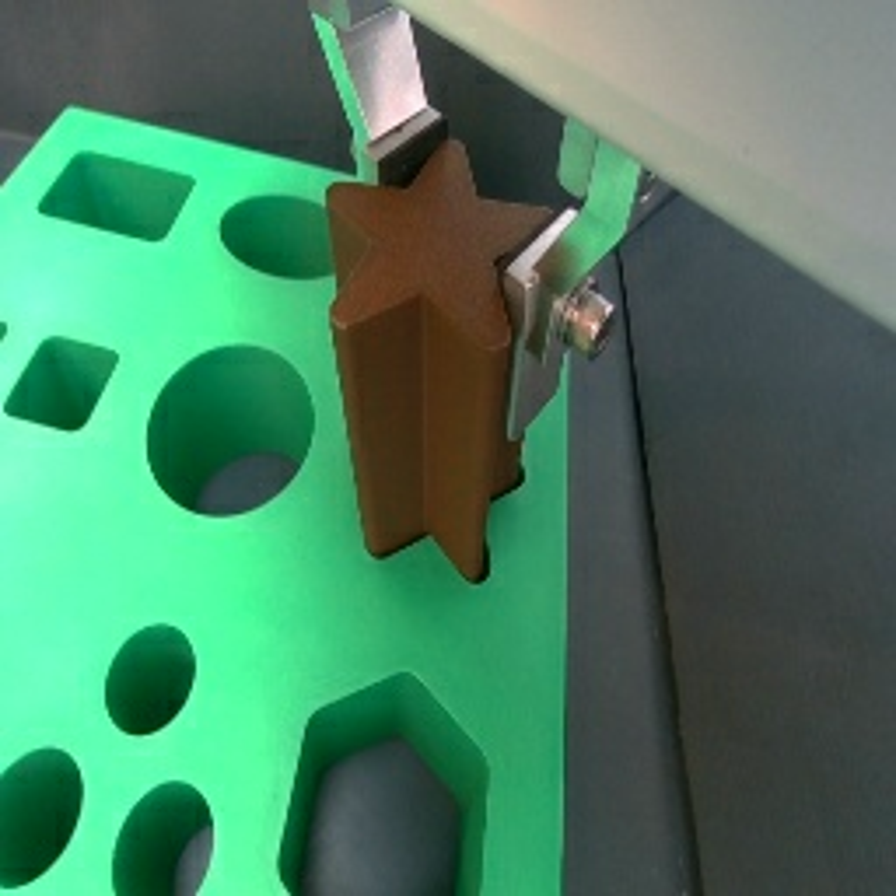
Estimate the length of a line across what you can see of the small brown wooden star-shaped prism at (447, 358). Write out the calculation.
Real span: about 3.6 cm
Edges: (338, 347), (508, 365)
Apparent span = sqrt((508 - 338)^2 + (365 - 347)^2) = 171 px
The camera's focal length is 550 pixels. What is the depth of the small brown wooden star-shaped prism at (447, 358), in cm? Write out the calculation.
Depth = focal length * real span / apparent span = 550 * 3.6 / 171 = 11.6 cm
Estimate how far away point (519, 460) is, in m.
0.174
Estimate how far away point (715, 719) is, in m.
0.187
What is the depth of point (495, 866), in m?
0.131
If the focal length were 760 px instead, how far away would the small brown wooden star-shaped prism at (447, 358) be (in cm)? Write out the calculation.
Depth = focal length * real span / apparent span = 760 * 3.6 / 171 = 16.0 cm
